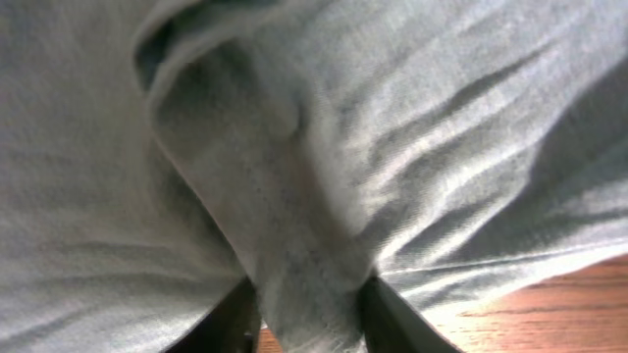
**For this image, determine the depth of the surface at (122,277).**
91 millimeters

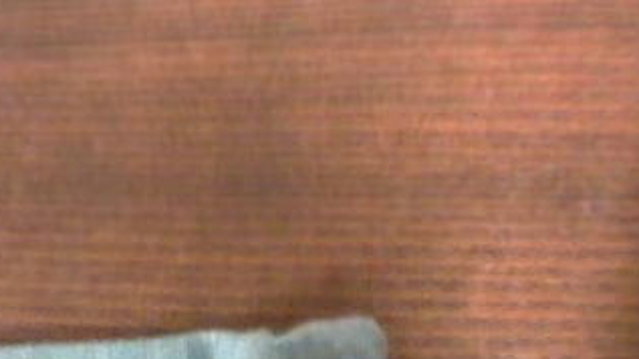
**For this image, determine the depth of the surface at (422,283).**
108 millimeters

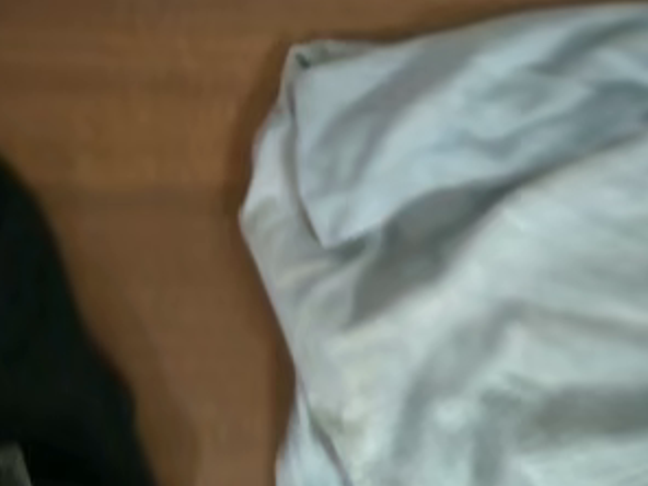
**For this image, determine the depth of the surface at (500,421).**
306 millimeters

